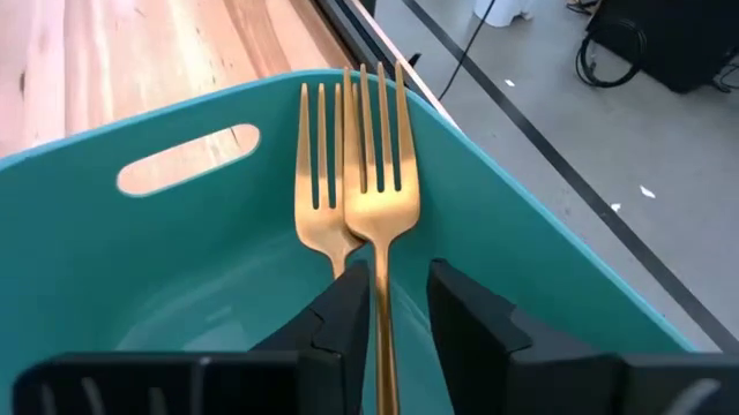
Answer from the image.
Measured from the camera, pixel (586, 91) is 1636 millimeters away.
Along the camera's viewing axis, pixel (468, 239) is 130 millimeters out.
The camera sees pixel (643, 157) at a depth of 1424 millimeters.
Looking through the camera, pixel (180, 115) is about 112 millimeters away.
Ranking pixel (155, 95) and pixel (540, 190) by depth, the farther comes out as pixel (540, 190).
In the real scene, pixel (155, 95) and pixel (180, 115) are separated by 153 millimeters, point to point.
